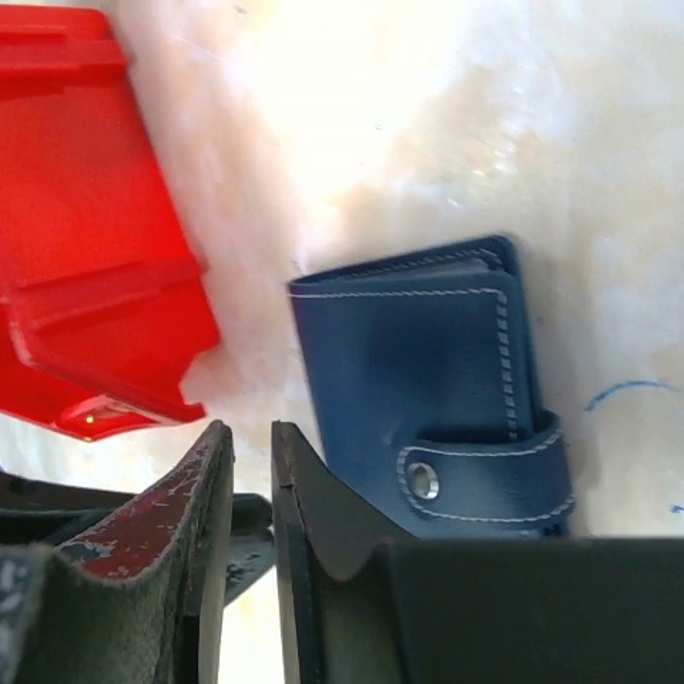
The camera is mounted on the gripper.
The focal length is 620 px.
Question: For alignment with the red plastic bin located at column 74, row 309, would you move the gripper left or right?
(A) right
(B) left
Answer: (B) left

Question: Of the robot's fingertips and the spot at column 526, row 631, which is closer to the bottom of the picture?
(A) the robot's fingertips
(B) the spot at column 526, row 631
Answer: (B) the spot at column 526, row 631

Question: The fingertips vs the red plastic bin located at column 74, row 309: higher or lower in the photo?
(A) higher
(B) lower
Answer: (B) lower

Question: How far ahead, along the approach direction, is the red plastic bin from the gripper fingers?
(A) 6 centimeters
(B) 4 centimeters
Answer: (A) 6 centimeters

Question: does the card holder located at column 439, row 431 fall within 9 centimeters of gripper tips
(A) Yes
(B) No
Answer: (A) Yes

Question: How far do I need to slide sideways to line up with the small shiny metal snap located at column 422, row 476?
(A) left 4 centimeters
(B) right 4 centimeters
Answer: (B) right 4 centimeters

